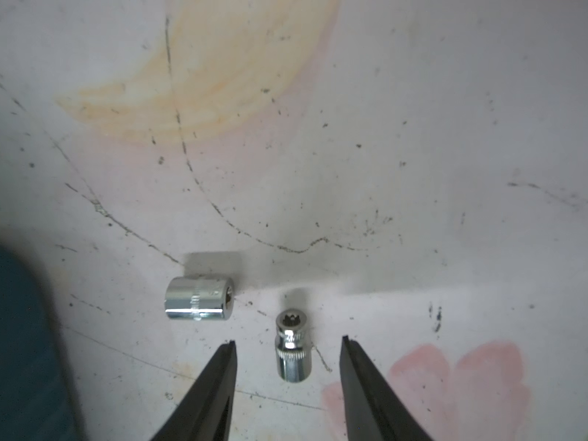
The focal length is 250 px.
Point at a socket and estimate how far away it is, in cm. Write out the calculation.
Pixel: (291, 351)
Endpoints: (275, 347), (312, 344)
Size in pixels = sqrt((312 - 275)^2 + (347 - 344)^2) = 37 px
True size ≈ 1.7 cm
Depth = focal length * true size / size in pixels = 250 * 1.7 / 37 = 11.5 cm
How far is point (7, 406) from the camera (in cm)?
10.3
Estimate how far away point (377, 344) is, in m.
0.12
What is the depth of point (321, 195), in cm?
10.8
